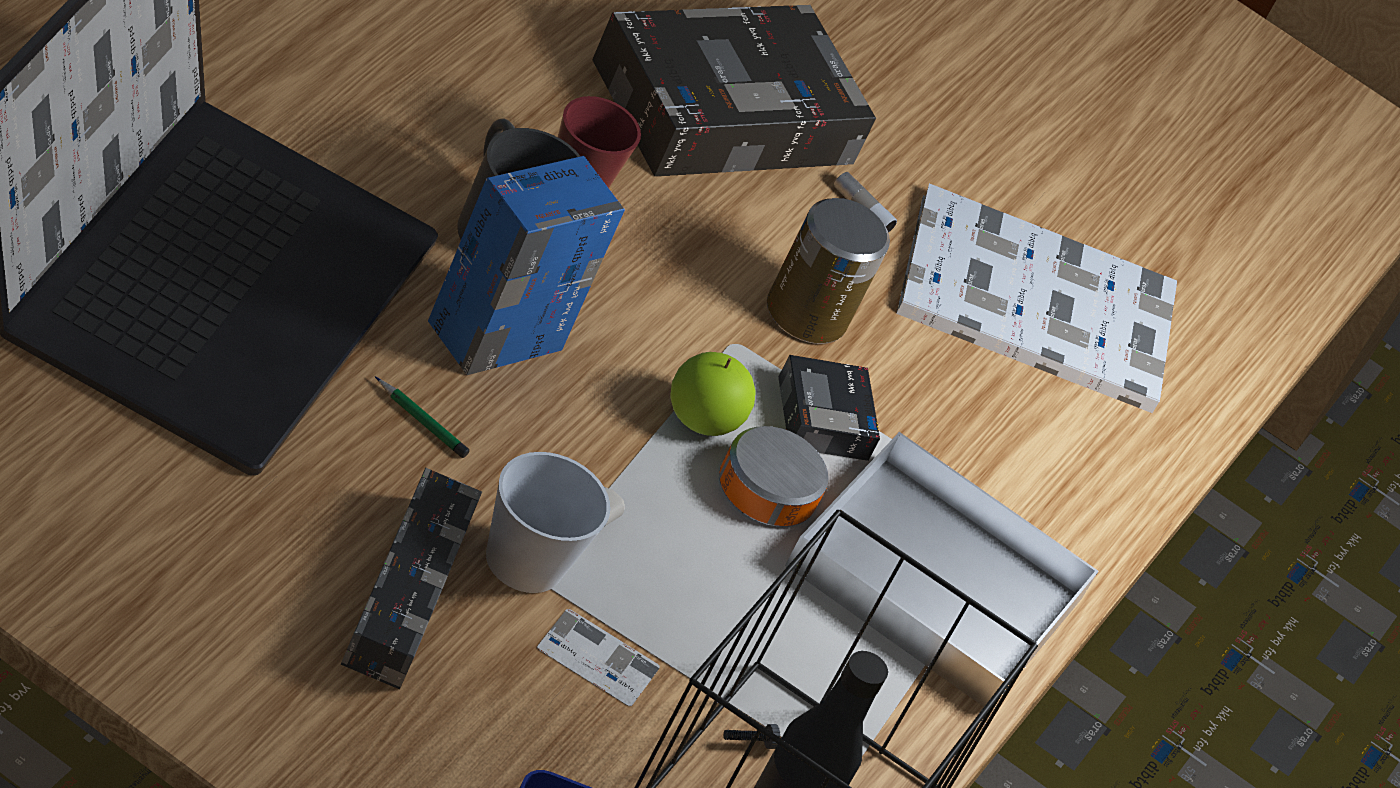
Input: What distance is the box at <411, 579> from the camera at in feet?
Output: approx. 10.1 ft
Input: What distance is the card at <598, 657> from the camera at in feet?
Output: approx. 10.3 ft
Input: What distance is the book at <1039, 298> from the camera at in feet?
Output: approx. 11.8 ft
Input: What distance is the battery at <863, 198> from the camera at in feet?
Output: approx. 11.8 ft
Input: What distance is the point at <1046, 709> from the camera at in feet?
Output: approx. 14.4 ft
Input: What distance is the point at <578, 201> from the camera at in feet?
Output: approx. 10.6 ft
